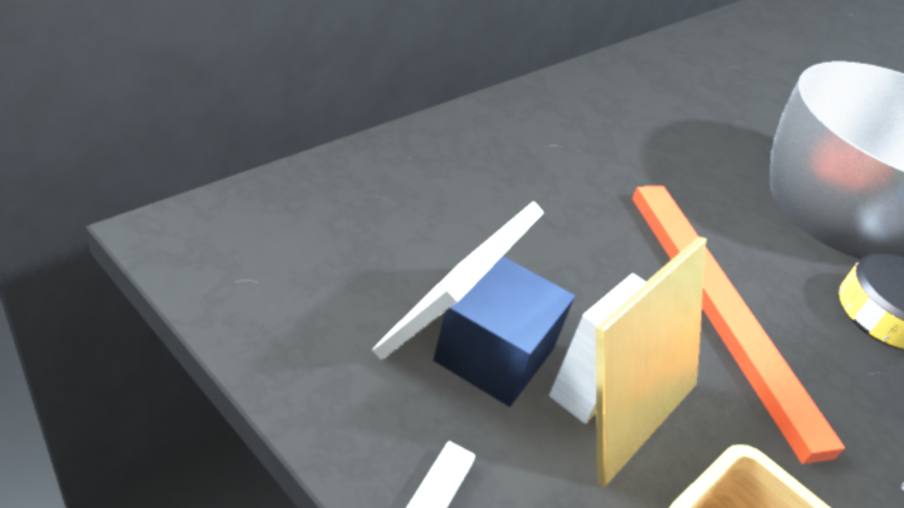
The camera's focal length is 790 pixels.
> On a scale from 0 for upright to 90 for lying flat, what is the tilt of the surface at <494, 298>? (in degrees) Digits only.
90
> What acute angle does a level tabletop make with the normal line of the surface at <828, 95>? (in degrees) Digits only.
5
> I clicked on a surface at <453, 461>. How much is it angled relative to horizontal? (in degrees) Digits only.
0
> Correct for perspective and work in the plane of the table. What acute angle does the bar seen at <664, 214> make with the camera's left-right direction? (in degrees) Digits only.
75
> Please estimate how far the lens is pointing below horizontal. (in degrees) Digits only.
41
